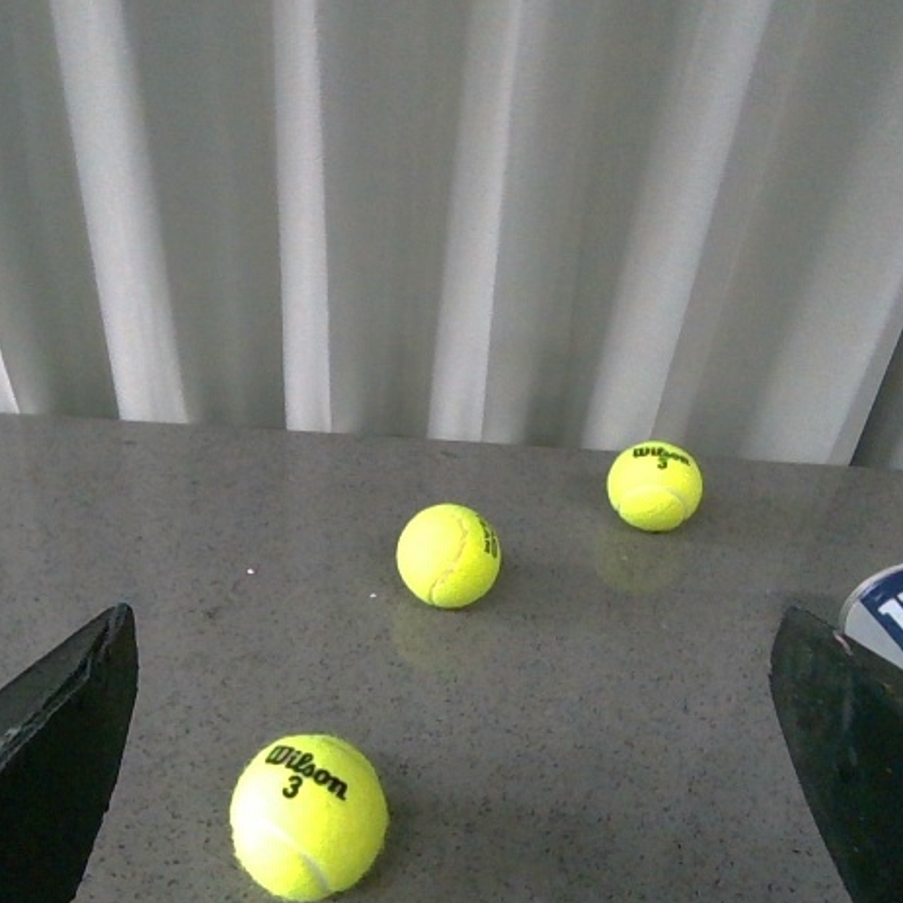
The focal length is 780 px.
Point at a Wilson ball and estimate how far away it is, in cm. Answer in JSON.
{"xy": [309, 818], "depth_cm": 31.3}
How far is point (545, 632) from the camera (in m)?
0.495
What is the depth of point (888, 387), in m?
0.683
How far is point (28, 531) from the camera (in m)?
0.562
